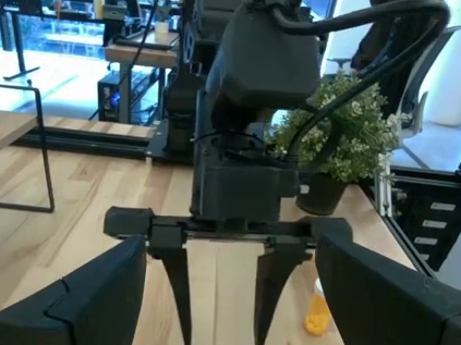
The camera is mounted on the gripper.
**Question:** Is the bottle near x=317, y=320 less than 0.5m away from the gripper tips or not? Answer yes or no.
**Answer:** yes

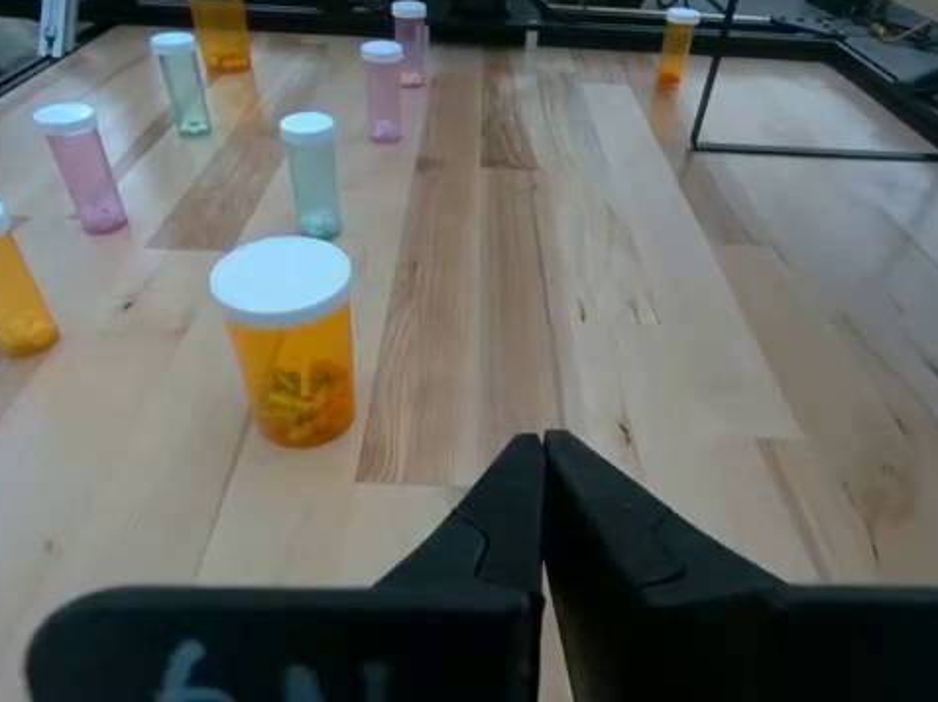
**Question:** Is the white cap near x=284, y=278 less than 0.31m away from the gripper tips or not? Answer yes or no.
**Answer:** yes

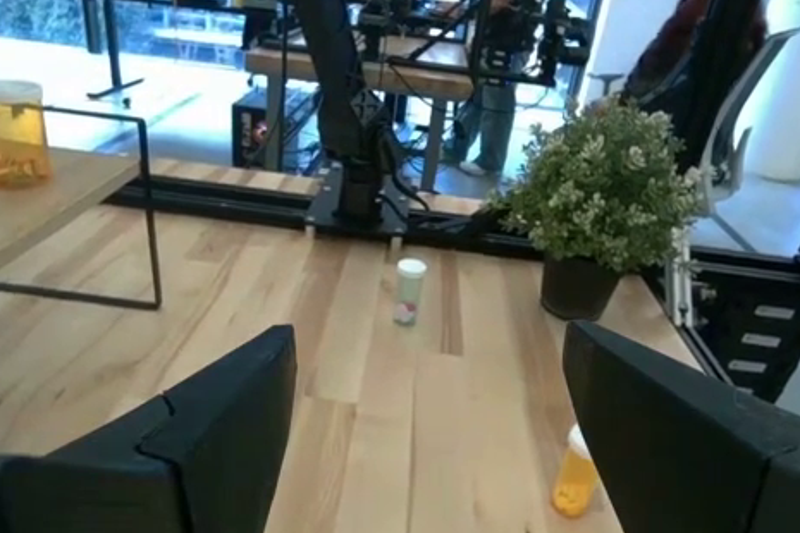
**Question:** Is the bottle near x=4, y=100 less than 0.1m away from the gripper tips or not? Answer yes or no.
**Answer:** no

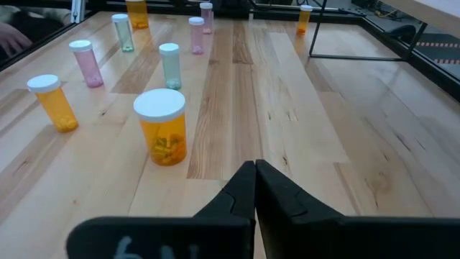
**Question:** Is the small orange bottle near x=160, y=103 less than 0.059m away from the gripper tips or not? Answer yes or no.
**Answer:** no

